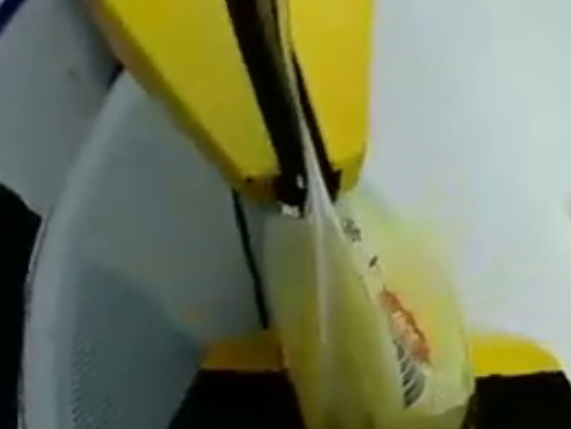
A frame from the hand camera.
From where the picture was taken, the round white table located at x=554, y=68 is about 383 millimetres away.
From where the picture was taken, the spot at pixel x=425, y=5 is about 504 millimetres away.
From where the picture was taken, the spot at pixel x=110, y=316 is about 308 millimetres away.
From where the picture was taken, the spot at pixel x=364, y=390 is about 66 millimetres away.
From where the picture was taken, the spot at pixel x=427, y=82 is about 437 millimetres away.
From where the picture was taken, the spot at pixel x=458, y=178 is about 367 millimetres away.
